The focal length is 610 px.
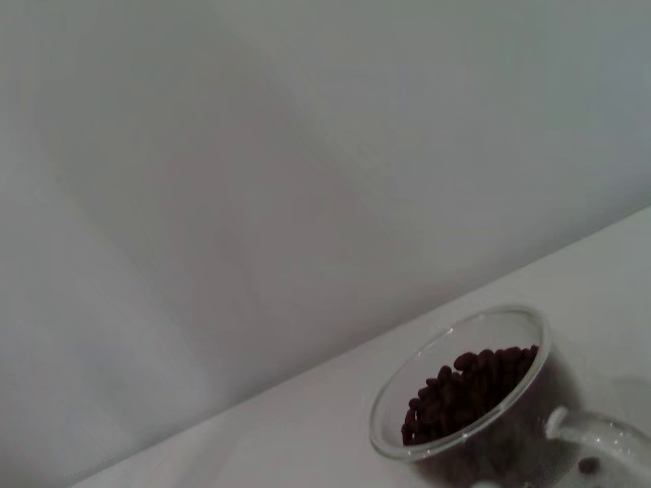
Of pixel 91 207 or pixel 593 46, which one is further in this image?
pixel 91 207

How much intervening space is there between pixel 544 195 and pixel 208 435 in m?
0.447

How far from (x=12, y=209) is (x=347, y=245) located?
33.8 centimetres

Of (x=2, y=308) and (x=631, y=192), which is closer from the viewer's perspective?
(x=631, y=192)

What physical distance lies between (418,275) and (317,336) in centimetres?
12.8

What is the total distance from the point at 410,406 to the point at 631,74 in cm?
29.1

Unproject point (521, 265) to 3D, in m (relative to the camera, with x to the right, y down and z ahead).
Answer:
(0.160, 0.017, 0.523)

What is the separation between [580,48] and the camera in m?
0.434

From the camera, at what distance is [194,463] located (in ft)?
2.142

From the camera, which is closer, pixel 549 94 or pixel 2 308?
pixel 549 94

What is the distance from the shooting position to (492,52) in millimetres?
449

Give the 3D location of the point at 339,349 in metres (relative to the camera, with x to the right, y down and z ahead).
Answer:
(0.007, 0.104, 0.618)

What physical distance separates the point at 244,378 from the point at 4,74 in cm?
37.2

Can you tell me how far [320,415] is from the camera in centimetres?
54.0

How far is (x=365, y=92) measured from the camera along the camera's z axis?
0.484 metres

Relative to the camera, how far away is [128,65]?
51.7 centimetres

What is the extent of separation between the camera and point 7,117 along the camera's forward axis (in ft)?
1.856

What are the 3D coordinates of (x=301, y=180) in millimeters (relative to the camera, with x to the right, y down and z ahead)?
(-27, -57, 534)

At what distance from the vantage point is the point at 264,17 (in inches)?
18.62

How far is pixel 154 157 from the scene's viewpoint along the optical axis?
0.555 m

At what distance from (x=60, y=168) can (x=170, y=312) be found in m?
0.177
